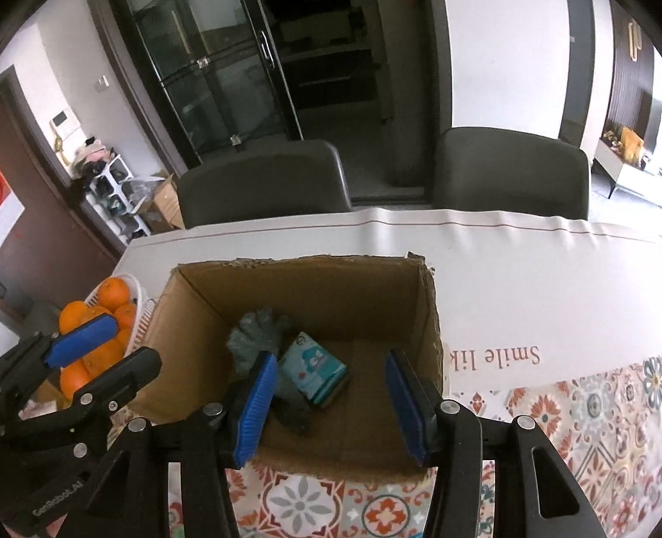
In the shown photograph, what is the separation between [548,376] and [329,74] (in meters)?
3.063

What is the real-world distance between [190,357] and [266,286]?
11.8 cm

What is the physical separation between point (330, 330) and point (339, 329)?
11 millimetres

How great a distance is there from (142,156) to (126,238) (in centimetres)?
66.8

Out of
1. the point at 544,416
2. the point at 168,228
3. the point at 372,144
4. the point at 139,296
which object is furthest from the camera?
the point at 372,144

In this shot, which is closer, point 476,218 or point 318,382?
point 318,382

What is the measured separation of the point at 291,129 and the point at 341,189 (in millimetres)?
1000

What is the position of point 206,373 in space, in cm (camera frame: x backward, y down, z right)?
(-26.7, 11.7, -14.2)

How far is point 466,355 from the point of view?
0.271 m

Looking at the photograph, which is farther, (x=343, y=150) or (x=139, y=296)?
(x=343, y=150)

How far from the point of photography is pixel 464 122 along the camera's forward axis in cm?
96.3

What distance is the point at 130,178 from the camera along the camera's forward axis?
1259mm

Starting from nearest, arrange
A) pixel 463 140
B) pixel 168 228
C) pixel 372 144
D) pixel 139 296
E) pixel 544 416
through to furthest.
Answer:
pixel 544 416 < pixel 139 296 < pixel 463 140 < pixel 168 228 < pixel 372 144

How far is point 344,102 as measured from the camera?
2.581m

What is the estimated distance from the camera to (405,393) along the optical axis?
0.283ft

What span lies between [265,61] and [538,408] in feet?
4.648

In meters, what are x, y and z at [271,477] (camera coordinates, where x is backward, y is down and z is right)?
(-0.225, 0.228, -0.066)

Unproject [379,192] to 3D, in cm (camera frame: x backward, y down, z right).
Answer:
(-158.4, -47.2, 29.8)

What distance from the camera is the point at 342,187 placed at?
0.443 meters

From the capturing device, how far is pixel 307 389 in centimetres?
25.5

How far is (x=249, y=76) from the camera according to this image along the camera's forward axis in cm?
100.3

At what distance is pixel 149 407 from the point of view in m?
0.170

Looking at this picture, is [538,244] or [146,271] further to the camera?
[146,271]
